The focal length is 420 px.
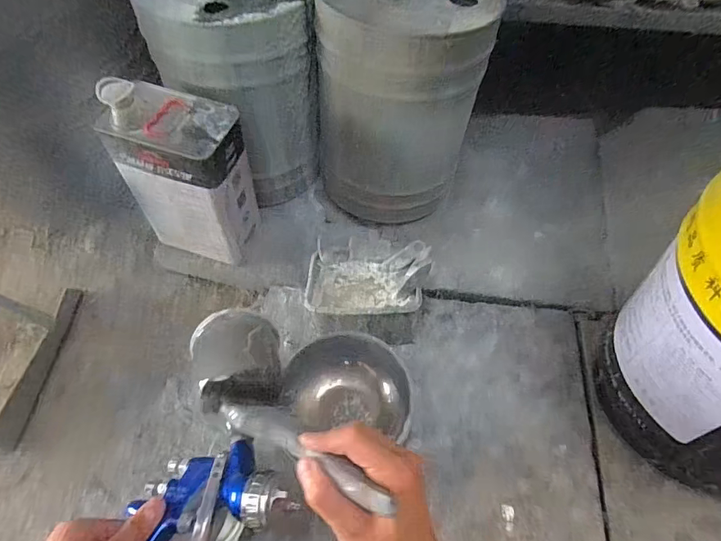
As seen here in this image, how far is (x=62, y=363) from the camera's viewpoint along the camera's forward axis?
0.69 meters

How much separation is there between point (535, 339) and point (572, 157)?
0.41 metres

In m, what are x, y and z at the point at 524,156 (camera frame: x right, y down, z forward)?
(0.332, -0.232, 0.842)

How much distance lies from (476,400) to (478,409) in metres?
0.01

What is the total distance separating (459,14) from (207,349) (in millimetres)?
518

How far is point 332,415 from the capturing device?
54.9cm

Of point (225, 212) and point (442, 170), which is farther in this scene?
point (442, 170)

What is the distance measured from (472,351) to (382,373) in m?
0.15

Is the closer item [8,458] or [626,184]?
[8,458]

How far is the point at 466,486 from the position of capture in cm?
50.6

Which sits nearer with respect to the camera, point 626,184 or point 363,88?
point 363,88

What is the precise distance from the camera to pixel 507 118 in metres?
0.91

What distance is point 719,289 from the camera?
13.29 inches

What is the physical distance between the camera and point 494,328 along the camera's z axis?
0.63 metres

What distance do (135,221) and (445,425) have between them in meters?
0.68

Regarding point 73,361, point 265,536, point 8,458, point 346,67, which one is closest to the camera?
point 265,536

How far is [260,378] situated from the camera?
400 millimetres

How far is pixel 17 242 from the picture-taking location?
802 millimetres

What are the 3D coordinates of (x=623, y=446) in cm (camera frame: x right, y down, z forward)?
(33.0, 22.1, 52.1)

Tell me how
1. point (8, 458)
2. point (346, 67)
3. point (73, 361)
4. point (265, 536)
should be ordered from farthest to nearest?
point (73, 361) > point (8, 458) > point (346, 67) > point (265, 536)

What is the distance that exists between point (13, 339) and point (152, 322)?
0.724 ft

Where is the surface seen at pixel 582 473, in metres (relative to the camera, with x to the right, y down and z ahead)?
(0.272, 0.248, 0.509)

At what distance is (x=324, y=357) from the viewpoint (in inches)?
21.82
